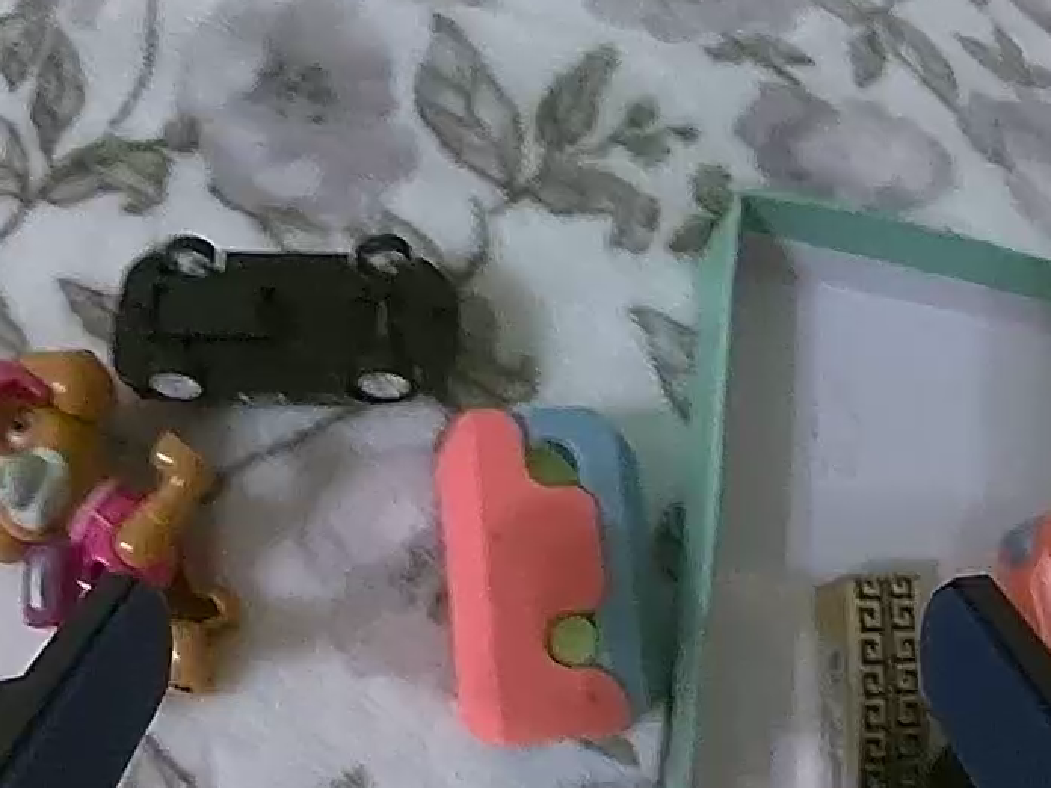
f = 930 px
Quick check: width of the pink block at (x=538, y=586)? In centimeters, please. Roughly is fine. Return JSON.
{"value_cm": 4}
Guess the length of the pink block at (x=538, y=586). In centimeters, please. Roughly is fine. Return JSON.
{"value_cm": 7}
